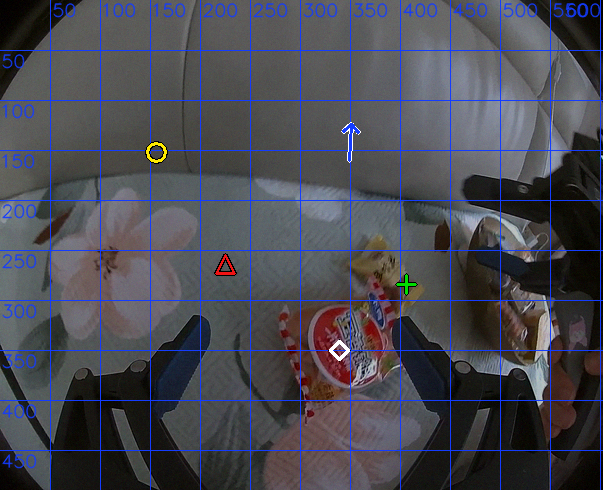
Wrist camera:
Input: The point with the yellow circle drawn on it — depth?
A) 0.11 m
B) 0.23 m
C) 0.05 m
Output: B
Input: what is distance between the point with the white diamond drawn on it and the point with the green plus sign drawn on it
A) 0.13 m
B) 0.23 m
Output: A
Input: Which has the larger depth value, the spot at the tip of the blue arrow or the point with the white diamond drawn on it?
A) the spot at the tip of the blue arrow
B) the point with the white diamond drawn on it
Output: A
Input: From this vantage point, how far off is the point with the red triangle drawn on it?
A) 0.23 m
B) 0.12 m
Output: A
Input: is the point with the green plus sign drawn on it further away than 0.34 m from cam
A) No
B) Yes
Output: A
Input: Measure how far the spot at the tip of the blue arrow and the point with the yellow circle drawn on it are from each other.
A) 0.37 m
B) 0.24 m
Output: B
